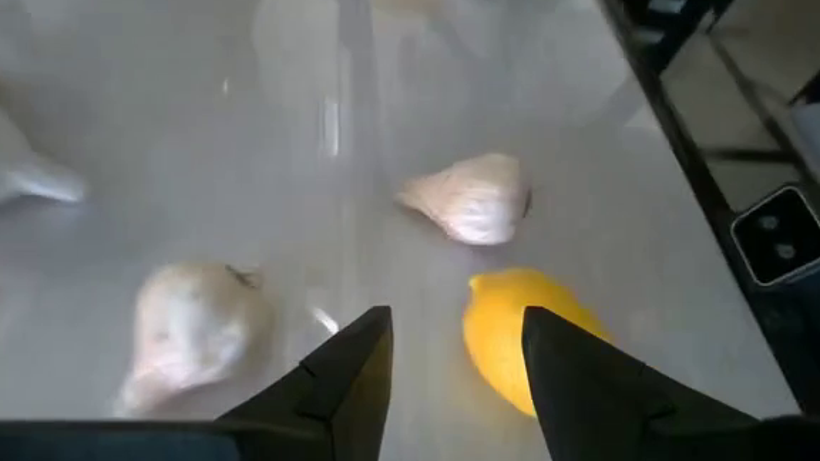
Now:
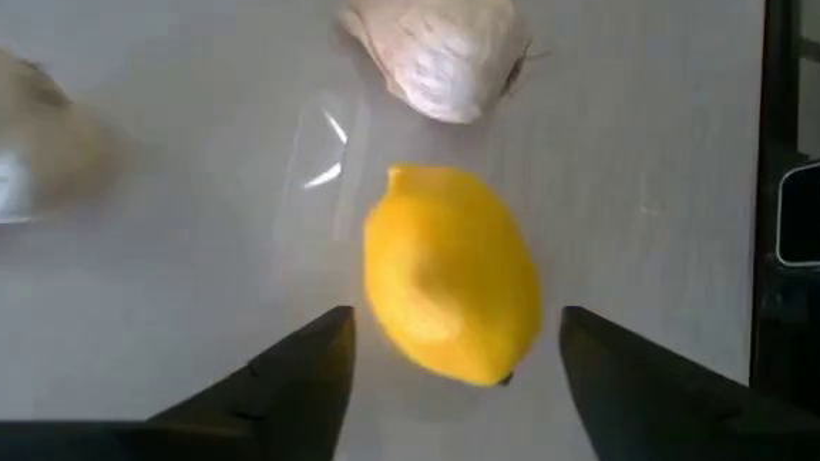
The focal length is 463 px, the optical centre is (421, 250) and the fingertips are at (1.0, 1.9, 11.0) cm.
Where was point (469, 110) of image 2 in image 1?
[508, 230]
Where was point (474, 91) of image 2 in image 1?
[510, 216]
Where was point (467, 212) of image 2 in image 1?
[543, 291]
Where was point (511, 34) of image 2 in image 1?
[521, 177]
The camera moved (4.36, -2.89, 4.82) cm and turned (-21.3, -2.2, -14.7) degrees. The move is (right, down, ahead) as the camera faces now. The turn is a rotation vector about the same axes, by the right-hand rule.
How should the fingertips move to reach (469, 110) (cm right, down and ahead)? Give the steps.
Match in image 1: (508, 230)
Lens distortion: small
With the camera's turn undone = (508, 230) rotated by (21.3, 2.2, 14.7) degrees = (560, 76)
Parallax in x = 560 - 469 = 91 px
Pixels from centre = 560 - 421 = 139 px
Depth = (focal length * move right - pixels from centre * move ahead) / parallax = (463 * 4.36 - 139 * 4.82) / 91 = (2018.68 - 669.98) / 91 = 1348.7 / 91 = 14.8 cm
Right of the camera = (x - centre x) * depth / focal length = (469 - 421) * 14.8 / 463 = 1.5 cm
Down from the camera = (y - centre y) * depth / focal length = (110 - 250) * 14.8 / 463 = -4.5 cm
From the fingertips = (right, down, depth) - fingertips = (1.5, -4.5, 14.8) - (1.0, 1.9, 11.0) = (0.5, -6.4, 3.8) cm
Is that point where the fingertips would close? no
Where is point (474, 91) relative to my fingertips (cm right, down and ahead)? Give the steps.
Match in image 1: (510, 216)
Lens distortion: small
With the camera's turn undone = (510, 216) rotated by (21.3, 2.2, 14.7) degrees = (568, 60)
Parallax in x = 568 - 474 = 94 px
Pixels from centre = 568 - 421 = 147 px
Depth = (focal length * move right - pixels from centre * move ahead) / parallax = (463 * 4.36 - 147 * 4.82) / 94 = (2018.68 - 708.54) / 94 = 1310.14 / 94 = 13.9 cm
Right of the camera = (x - centre x) * depth / focal length = (474 - 421) * 13.9 / 463 = 1.6 cm
Down from the camera = (y - centre y) * depth / focal length = (91 - 250) * 13.9 / 463 = -4.8 cm
From the fingertips = (right, down, depth) - fingertips = (1.6, -4.8, 13.9) - (1.0, 1.9, 11.0) = (0.6, -6.7, 2.9) cm
Is that point where the fingertips would close? no
